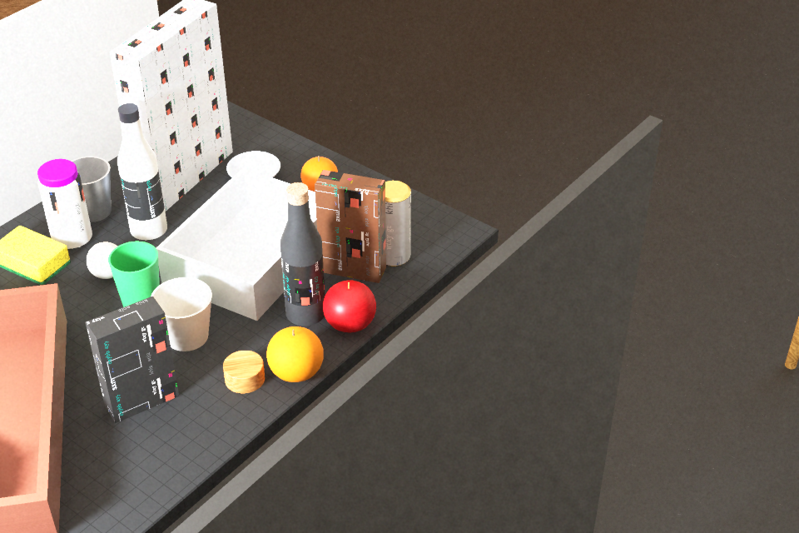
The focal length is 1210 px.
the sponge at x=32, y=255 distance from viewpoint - 6.1 ft.
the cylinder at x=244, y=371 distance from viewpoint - 5.5 ft.
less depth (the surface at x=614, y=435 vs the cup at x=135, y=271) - The cup at x=135, y=271.
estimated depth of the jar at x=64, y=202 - 6.1 ft.
